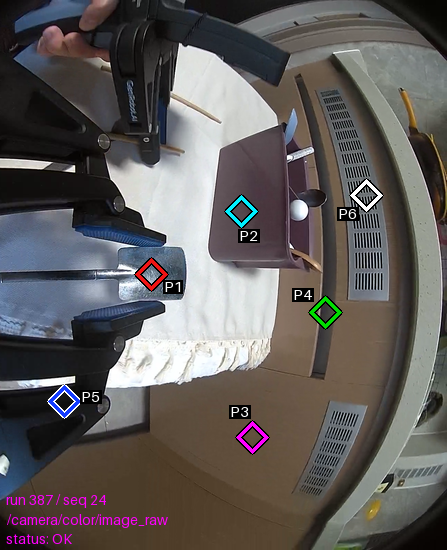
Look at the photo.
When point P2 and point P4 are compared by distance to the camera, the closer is point P2.
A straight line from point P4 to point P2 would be 25.5 cm long.
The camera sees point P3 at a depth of 37.5 cm.
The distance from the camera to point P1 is 13.5 cm.
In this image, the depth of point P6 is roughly 31.2 cm.
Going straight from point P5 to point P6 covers 47.8 cm.
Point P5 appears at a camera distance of 5.1 cm.
